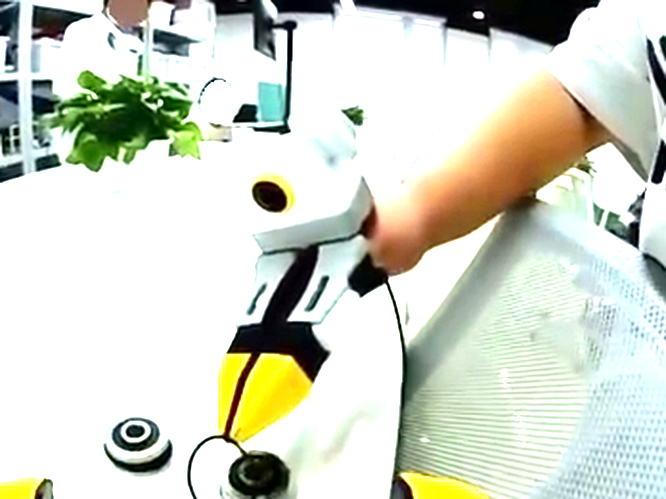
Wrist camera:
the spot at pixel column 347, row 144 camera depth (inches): 9.3
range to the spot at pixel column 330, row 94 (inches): 215.5
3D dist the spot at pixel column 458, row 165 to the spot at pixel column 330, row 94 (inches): 219.5
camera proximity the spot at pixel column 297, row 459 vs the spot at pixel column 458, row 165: spot at pixel column 297, row 459
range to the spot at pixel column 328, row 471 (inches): 9.2
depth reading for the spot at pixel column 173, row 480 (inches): 8.0
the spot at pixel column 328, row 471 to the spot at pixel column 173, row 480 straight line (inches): 3.9
